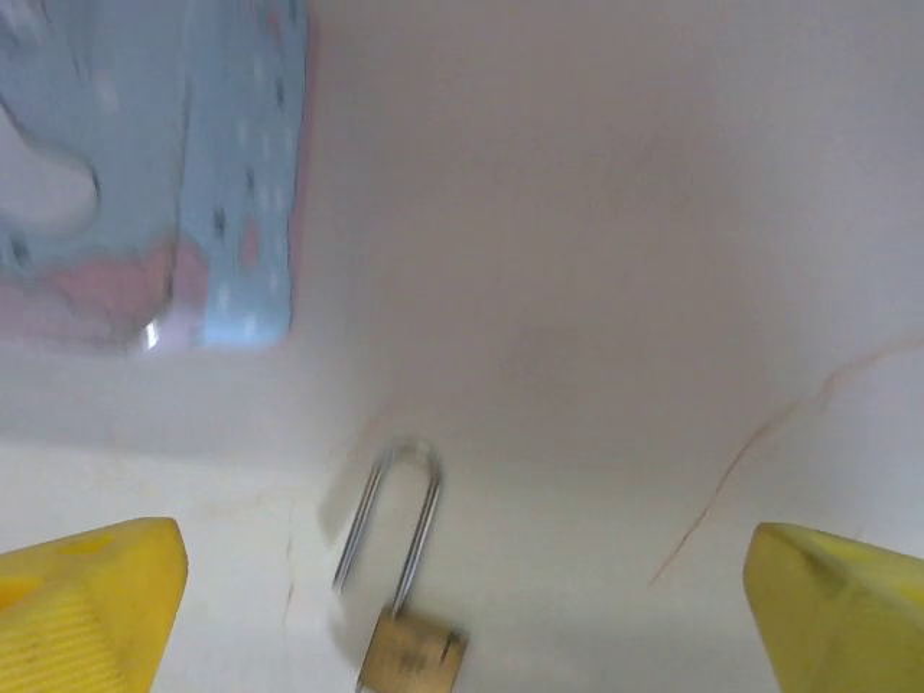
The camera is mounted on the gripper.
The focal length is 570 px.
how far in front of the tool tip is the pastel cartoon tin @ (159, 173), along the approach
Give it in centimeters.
6.0 cm.
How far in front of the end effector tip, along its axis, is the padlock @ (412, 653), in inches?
2.0 in.
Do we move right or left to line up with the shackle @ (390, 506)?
Left.
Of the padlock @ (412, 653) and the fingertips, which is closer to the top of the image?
The fingertips.
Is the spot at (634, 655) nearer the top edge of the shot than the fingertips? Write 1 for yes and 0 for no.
0.
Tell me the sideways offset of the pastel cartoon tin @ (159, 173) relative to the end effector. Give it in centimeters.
Left 6.9 cm.
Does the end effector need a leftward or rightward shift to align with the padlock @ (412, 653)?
Left.
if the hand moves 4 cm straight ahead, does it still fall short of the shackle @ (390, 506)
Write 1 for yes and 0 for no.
1
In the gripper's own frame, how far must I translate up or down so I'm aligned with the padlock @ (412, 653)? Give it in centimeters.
Down 9.9 cm.
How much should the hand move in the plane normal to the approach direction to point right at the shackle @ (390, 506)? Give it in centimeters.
Left 2.5 cm, then down 6.3 cm.
